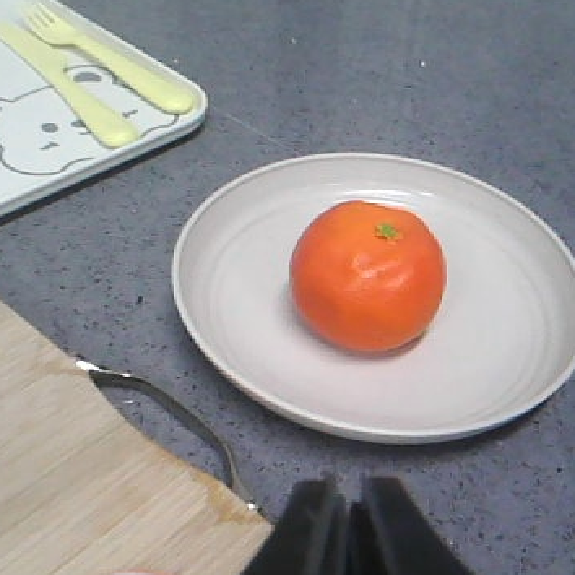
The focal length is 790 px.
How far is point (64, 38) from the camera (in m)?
0.542
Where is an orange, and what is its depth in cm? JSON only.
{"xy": [369, 267], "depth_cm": 34.5}
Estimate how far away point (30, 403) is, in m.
0.321
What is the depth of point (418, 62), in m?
0.594
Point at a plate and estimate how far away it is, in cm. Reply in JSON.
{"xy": [505, 337], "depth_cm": 39.5}
